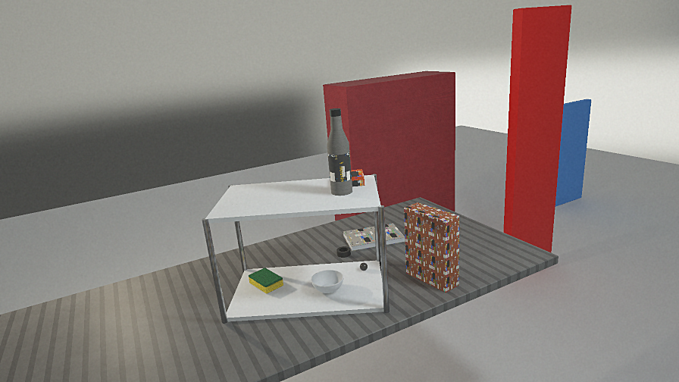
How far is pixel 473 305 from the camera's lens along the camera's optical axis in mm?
2560

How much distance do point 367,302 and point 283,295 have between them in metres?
0.256

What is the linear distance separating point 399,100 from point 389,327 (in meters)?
1.773

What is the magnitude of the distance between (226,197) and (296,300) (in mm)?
358

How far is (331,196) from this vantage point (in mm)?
1208

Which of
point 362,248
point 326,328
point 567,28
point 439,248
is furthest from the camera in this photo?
point 567,28

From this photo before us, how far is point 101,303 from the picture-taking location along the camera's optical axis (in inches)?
53.90

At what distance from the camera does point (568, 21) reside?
95.81 inches

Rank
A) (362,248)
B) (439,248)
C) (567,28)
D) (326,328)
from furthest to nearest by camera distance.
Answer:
(567,28) → (362,248) → (439,248) → (326,328)

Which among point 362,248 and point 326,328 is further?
point 362,248

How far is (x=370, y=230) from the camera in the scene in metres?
1.683

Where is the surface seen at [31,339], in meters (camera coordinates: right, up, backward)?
(-0.847, -0.409, -1.218)

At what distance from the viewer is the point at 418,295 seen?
1272 millimetres

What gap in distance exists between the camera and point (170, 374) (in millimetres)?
1041

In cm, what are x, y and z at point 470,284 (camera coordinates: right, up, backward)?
(38.5, -27.5, -130.2)

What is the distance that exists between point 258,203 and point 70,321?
2.182 feet

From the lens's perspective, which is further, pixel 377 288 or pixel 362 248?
pixel 362 248

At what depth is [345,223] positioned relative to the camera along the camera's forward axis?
180.9 cm

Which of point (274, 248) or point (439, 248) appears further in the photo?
point (274, 248)

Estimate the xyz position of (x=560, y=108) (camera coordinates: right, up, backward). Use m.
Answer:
(1.288, 0.484, -2.582)

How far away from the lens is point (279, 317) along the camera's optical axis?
47.96 inches

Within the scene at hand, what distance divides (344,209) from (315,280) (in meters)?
0.319

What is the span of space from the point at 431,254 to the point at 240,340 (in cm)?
57.5
